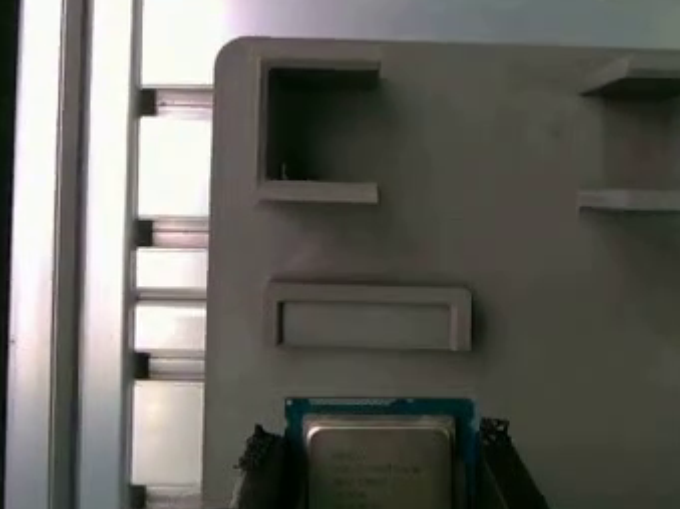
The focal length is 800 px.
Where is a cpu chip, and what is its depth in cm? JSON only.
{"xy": [382, 471], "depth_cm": 14.6}
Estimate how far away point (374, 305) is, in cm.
22.3
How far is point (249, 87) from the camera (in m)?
0.20
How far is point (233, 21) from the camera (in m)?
0.24
